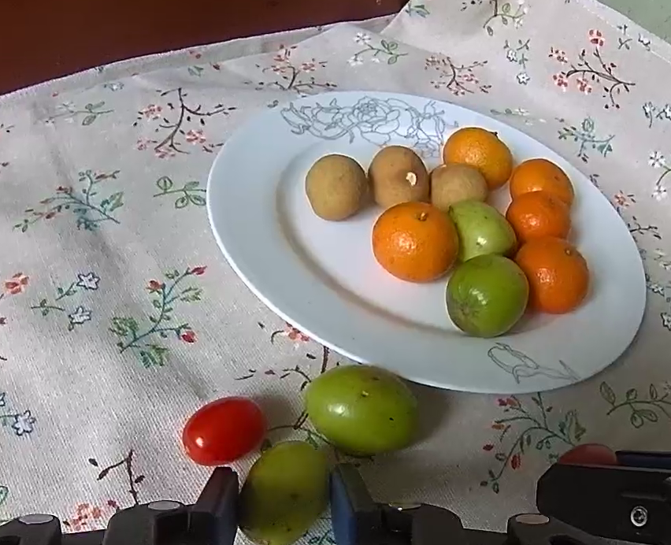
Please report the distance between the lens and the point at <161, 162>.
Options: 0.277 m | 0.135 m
0.277 m
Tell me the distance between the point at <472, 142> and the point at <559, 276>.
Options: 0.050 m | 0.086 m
0.086 m
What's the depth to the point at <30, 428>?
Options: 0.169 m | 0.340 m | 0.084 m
0.169 m
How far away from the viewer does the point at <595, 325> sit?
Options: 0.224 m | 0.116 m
0.224 m
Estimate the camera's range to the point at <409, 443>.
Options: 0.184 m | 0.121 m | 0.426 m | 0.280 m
0.184 m
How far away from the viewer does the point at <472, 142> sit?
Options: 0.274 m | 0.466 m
0.274 m
